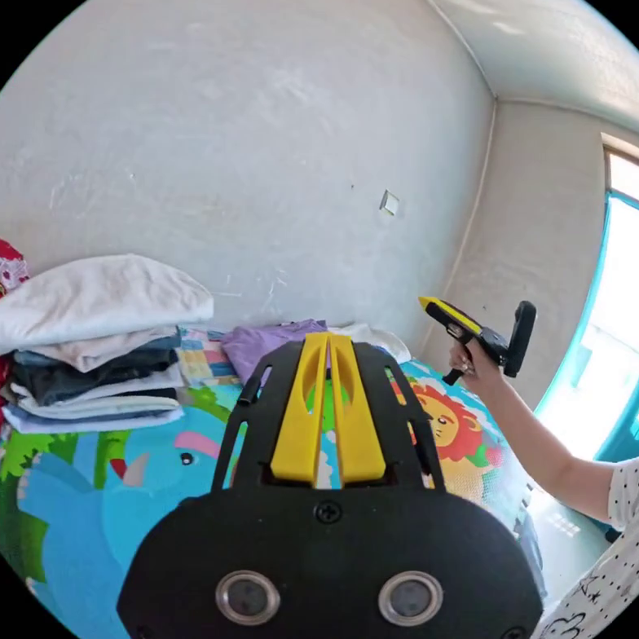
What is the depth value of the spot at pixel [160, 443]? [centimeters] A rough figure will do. Roughly 36 centimetres
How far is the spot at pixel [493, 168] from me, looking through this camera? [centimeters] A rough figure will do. Roughly 162 centimetres
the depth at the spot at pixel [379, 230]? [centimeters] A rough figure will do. Roughly 129 centimetres
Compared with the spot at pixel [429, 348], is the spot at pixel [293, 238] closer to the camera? Yes
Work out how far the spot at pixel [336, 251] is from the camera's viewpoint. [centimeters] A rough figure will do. Roughly 119 centimetres
